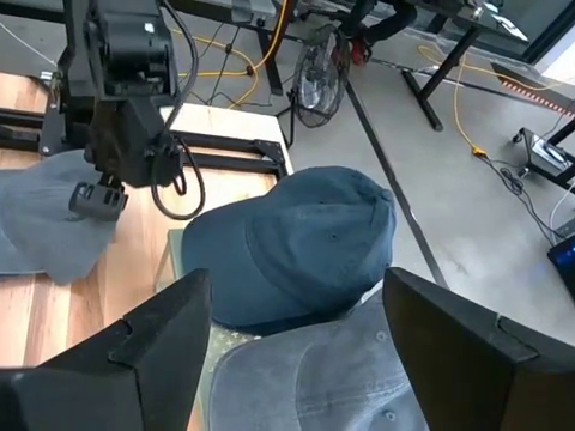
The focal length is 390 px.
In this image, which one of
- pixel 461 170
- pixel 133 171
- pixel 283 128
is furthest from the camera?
pixel 461 170

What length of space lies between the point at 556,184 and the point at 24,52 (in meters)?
3.820

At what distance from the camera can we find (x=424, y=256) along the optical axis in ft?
7.140

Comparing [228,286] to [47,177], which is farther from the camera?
[47,177]

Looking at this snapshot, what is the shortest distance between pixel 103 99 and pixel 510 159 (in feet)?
11.794

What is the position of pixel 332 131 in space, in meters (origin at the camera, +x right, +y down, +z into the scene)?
(0.292, -0.555, 2.576)

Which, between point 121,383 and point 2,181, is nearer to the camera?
point 121,383

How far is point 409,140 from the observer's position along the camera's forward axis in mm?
2892

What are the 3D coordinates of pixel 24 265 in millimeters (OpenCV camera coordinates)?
(-341, 65, 482)

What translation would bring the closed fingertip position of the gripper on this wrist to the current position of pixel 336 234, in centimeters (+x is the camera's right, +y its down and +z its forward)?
(4.4, 0.0, 29.2)

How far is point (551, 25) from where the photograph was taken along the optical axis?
4608 millimetres

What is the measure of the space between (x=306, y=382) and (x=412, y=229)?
2068mm

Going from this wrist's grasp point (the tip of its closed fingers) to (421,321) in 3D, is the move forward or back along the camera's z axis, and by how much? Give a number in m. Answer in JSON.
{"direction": "back", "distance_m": 0.023}

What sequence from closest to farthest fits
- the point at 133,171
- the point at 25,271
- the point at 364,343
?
the point at 364,343
the point at 133,171
the point at 25,271

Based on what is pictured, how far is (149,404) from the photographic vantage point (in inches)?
2.40

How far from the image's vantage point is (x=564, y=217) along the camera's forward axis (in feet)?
9.810

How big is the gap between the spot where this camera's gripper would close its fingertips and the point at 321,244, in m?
0.287

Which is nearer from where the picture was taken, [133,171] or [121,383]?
[121,383]

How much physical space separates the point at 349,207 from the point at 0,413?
1.273 ft

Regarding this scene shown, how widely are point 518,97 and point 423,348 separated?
16.396ft

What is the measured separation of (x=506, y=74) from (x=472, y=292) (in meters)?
3.454

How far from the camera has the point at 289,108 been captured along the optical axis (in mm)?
2393

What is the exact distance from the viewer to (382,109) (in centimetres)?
301.9

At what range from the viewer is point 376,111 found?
2961 mm

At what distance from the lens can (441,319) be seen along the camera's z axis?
79 mm

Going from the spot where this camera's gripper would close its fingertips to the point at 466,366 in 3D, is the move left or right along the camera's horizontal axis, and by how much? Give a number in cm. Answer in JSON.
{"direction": "right", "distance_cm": 2.8}

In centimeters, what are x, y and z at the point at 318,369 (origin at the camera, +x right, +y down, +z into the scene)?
(2.6, 13.2, 33.2)
